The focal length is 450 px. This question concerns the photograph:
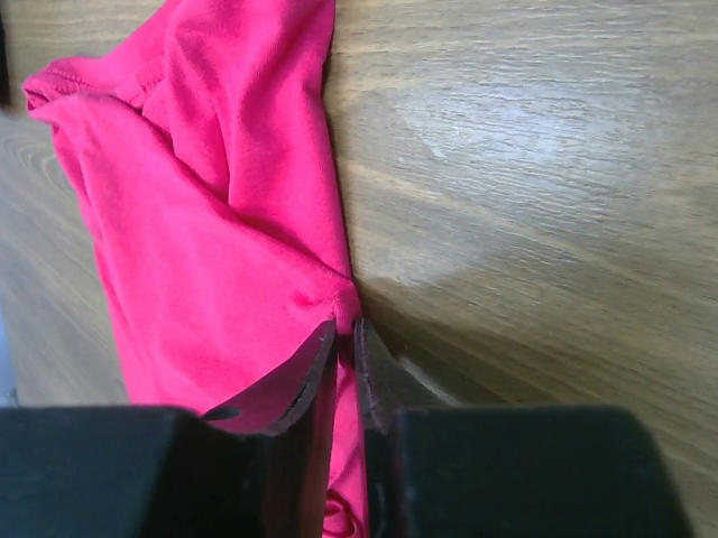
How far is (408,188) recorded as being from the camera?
0.444 feet

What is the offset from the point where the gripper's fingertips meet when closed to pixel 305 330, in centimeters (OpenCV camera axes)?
(-1.6, 0.3, 2.0)

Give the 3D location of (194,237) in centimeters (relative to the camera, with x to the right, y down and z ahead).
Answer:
(-7.4, -1.6, 19.7)

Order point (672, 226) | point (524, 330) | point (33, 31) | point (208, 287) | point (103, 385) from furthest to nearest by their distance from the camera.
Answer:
point (103, 385), point (33, 31), point (208, 287), point (524, 330), point (672, 226)

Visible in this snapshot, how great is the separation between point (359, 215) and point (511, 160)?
0.054 meters

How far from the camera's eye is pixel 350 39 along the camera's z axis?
13.8 centimetres

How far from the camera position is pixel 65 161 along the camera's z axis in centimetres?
26.2

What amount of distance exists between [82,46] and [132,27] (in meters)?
0.068

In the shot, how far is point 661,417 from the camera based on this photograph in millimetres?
103

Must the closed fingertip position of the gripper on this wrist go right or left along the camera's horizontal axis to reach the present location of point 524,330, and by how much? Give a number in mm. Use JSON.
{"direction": "right", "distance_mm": 50}

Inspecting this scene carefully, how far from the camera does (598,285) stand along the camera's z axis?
106mm

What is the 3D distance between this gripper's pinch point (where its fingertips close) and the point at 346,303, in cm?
0.9

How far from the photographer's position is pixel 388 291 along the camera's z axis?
148mm

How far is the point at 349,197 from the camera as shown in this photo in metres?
0.151

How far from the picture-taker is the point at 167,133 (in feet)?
0.650

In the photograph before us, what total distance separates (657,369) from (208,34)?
0.171m

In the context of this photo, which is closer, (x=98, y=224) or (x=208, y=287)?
(x=208, y=287)

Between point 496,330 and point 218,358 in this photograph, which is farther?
point 218,358

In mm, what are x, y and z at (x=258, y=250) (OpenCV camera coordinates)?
(-39, -8, 170)

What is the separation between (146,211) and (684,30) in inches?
8.64

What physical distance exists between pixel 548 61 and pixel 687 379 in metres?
0.079

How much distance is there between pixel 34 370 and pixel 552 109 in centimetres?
62.3

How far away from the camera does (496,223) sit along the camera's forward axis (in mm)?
120

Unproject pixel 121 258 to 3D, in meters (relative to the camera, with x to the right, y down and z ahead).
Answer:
(-0.131, -0.008, 0.242)

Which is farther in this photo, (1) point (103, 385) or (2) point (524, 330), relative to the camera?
(1) point (103, 385)

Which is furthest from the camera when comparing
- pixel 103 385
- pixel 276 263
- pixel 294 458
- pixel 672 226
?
pixel 103 385

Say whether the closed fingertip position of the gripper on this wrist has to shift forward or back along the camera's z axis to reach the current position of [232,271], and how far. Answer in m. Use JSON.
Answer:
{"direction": "forward", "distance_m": 0.035}
